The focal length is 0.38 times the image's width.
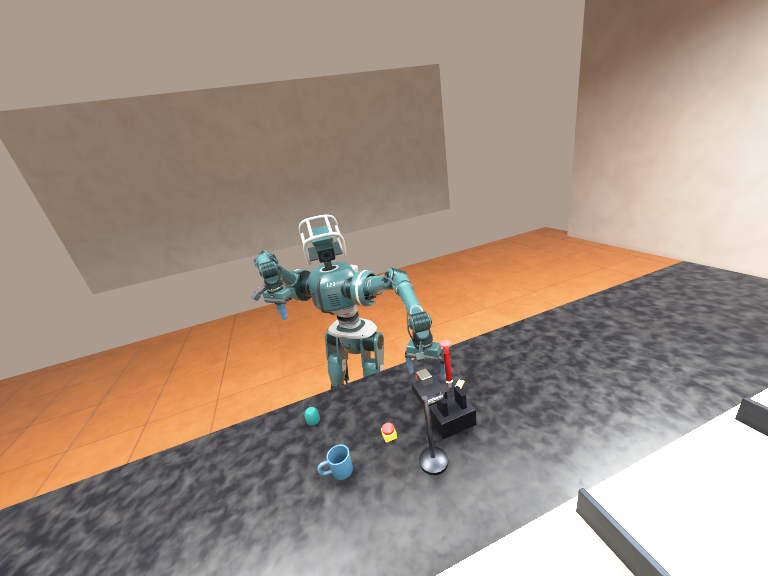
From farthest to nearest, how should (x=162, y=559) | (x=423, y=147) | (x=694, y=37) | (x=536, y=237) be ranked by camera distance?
(x=423, y=147), (x=536, y=237), (x=694, y=37), (x=162, y=559)

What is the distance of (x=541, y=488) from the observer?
84.5 cm

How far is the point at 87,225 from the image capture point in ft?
21.425

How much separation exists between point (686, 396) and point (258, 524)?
1399 mm

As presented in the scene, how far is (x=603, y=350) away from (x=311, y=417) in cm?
121.2

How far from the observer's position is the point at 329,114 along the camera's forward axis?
24.093 feet

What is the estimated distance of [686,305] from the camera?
1.484 meters

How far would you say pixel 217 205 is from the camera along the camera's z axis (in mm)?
7197

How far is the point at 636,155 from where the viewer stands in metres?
4.089

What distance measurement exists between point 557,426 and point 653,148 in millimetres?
4578

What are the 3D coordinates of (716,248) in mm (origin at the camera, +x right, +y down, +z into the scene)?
(3824, -454, 3585)

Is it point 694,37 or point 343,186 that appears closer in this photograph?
point 694,37

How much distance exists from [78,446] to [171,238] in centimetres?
557.6

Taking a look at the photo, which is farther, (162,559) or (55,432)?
(55,432)

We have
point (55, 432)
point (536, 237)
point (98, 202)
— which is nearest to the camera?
point (55, 432)

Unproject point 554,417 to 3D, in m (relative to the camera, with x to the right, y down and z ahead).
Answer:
(0.570, 0.433, 1.041)

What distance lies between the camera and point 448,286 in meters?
4.351

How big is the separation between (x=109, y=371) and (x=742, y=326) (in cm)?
541.4

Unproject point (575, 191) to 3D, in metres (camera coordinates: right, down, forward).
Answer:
(3.107, -1.565, 5.056)

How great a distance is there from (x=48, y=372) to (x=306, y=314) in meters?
3.281

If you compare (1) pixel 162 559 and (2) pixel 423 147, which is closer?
(1) pixel 162 559

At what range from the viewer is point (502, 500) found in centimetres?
83.4

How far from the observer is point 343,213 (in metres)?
8.218
